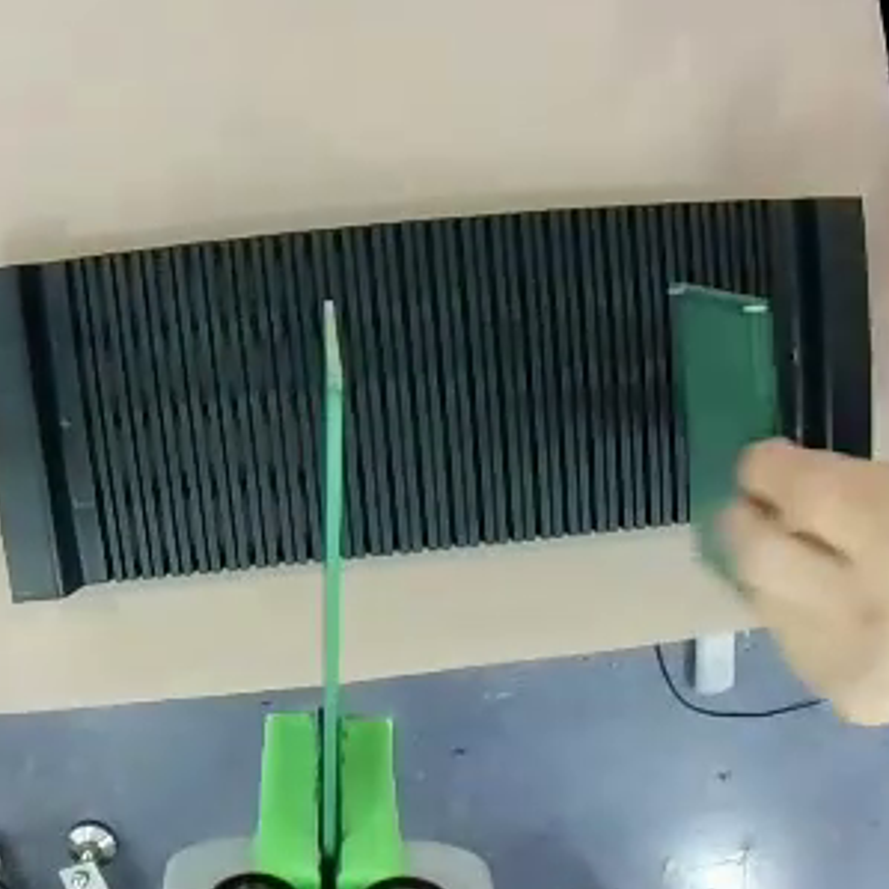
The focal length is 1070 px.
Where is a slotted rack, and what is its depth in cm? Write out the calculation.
Pixel: (399, 426)
Opposite edges: (410, 221), (448, 549)
Size in pixels = √((448 - 410)² + (549 - 221)²) = 330 px
Physical size ≈ 17.7 cm
Depth = focal length × physical size / size in pixels = 1070 × 17.7 / 330 = 57.4 cm
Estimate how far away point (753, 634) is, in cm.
156.7
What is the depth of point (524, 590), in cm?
60.7
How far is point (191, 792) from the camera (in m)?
1.618
